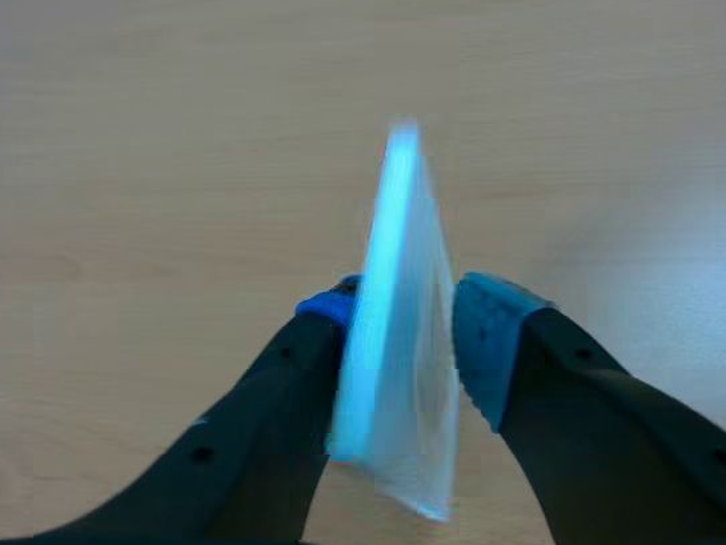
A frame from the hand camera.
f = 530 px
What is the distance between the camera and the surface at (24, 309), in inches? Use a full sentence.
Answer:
In camera coordinates, the surface at (24, 309) has a depth of 9.4 inches.
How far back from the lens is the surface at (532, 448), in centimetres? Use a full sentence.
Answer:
Relative to the camera, the surface at (532, 448) sits at a depth of 11.2 centimetres.
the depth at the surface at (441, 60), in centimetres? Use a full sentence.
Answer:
From the viewpoint of this photo, the surface at (441, 60) is 25.2 centimetres away.
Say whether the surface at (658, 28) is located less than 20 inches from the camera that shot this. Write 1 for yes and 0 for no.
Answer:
1
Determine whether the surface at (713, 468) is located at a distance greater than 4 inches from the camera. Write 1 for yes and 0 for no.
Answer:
0
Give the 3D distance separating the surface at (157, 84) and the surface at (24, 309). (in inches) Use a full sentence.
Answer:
The surface at (157, 84) and the surface at (24, 309) sit about 5.4 inches from each other.
